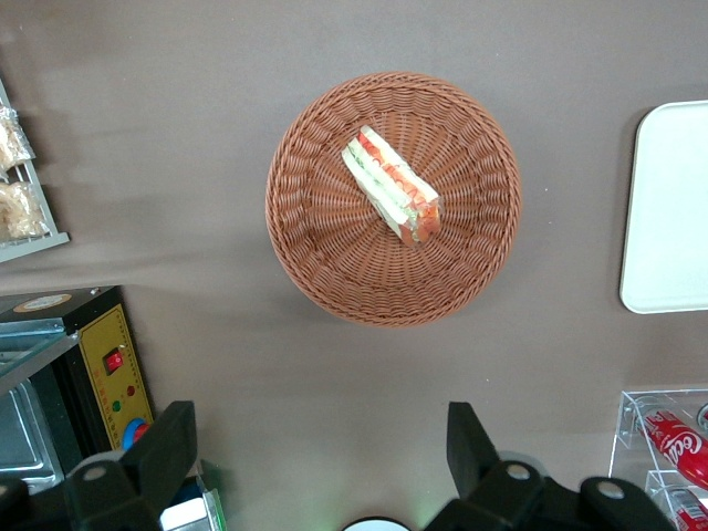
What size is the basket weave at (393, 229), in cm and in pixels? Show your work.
Real size ≈ 28.9 cm
Endpoints: (393, 72), (393, 325)
Apparent size = 325 − 72 = 253 px
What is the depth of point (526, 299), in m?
0.580
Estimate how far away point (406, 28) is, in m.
0.491
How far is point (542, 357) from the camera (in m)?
0.603
